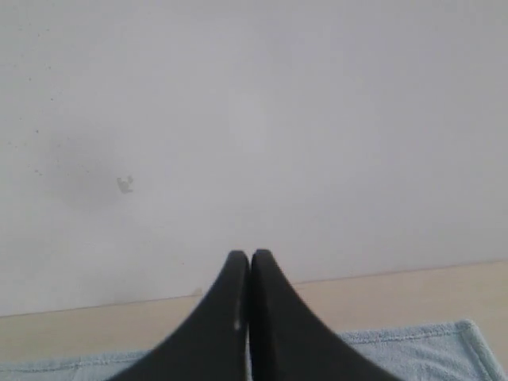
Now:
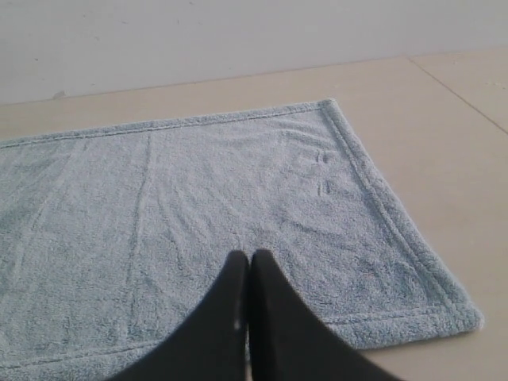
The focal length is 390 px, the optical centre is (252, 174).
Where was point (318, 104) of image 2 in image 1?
[456, 326]
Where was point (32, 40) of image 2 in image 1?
[184, 251]
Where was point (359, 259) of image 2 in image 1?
out of view
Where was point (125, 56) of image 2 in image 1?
hidden
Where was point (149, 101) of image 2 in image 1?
hidden
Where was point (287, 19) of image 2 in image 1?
[410, 228]
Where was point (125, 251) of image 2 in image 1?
out of view
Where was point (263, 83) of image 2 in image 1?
[388, 289]
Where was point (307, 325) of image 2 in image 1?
on the gripper
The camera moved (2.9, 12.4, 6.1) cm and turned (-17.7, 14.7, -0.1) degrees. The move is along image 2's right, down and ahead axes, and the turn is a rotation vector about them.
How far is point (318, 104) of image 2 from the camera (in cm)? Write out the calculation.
Same point in image 1: (456, 326)
Lens distortion: small
With the camera's turn undone = (456, 326) rotated by (17.7, -14.7, 0.1) degrees = (332, 191)
Disparity in y = 191 − 104 = 87 px
Pixels from centre = 191 − 174 = 17 px
Depth = (focal length × move down − pixels from centre × move ahead) / disparity = (390 × 12.4 − 17 × 6.1) / 87 = (4836 − 103.7) / 87 = 4732.3 / 87 = 54.4 cm
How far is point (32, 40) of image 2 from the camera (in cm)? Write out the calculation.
Same point in image 1: (184, 251)
Lens distortion: small
With the camera's turn undone = (184, 251) rotated by (17.7, -14.7, 0.1) degrees = (74, 130)
Disparity in y = 130 − 40 = 90 px
Pixels from centre = 130 − 174 = -44 px
Depth = (focal length × move down − pixels from centre × move ahead) / disparity = (390 × 12.4 − (-44) × 6.1) / 90 = (4836 − (-268.4)) / 90 = 5104.4 / 90 = 56.7 cm
